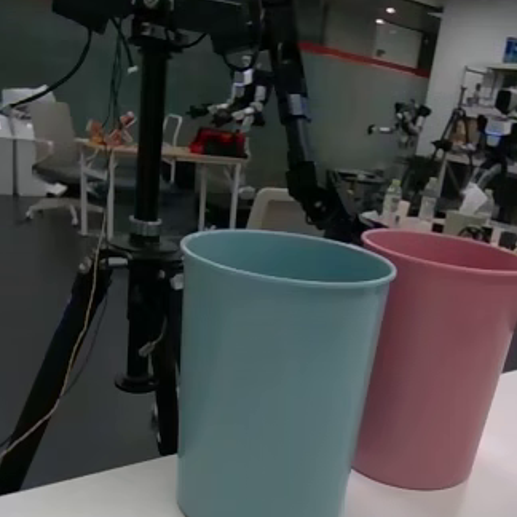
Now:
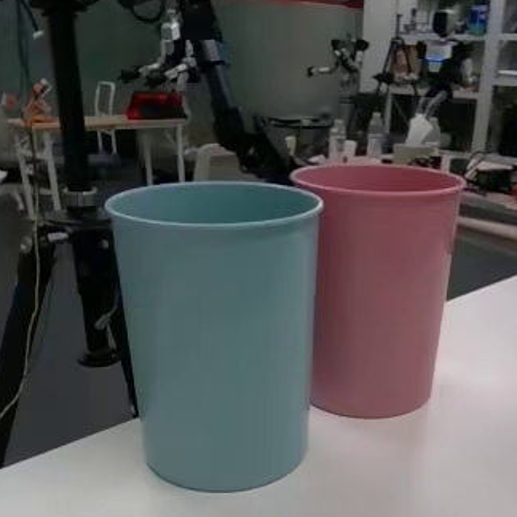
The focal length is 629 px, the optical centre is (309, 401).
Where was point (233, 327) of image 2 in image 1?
[292, 383]
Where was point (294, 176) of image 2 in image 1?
[365, 237]
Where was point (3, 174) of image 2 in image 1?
[63, 188]
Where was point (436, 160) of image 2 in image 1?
[487, 231]
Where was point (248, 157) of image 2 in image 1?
[314, 209]
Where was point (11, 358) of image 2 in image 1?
[52, 373]
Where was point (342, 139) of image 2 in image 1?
[397, 199]
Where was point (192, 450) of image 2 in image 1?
[228, 500]
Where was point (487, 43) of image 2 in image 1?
out of view
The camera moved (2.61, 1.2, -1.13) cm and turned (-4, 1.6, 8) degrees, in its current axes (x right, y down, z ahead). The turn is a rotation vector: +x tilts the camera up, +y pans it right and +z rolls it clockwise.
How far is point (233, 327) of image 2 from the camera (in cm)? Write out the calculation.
Match in image 1: (292, 383)
Lens distortion: small
Corrected for the turn = (292, 383) rotated by (4, -1.6, -8) degrees = (269, 343)
Parallax in x = 269 - 233 = 36 px
Pixels from centre = 269 - 309 = -40 px
Depth = (focal length · move right - pixels from centre · move ahead) / parallax = (629 · 2.61 - (-40) · (-1.13)) / 36 = (1641.69 - 45.2) / 36 = 1596.49 / 36 = 44.3 cm
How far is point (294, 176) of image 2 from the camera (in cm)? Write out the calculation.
Match in image 1: (365, 237)
Lens distortion: small
Corrected for the turn = (365, 237) rotated by (4, -1.6, -8) degrees = (321, 184)
Parallax in x = 321 - 294 = 27 px
Pixels from centre = 321 - 309 = 12 px
Depth = (focal length · move right - pixels from centre · move ahead) / parallax = (629 · 2.61 - 12 · (-1.13)) / 27 = (1641.69 - (-13.56)) / 27 = 1655.25 / 27 = 61.3 cm
